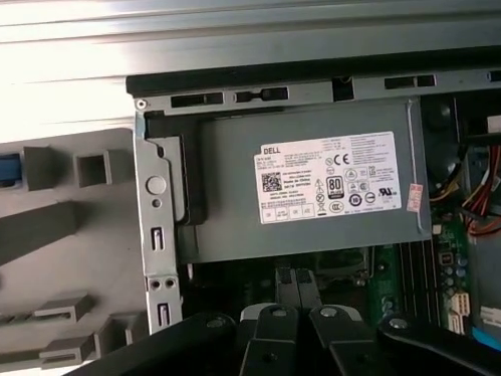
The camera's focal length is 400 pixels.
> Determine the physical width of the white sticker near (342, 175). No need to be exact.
Approximately 0.04 m.
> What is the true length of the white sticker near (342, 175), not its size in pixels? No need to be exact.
around 0.08 m
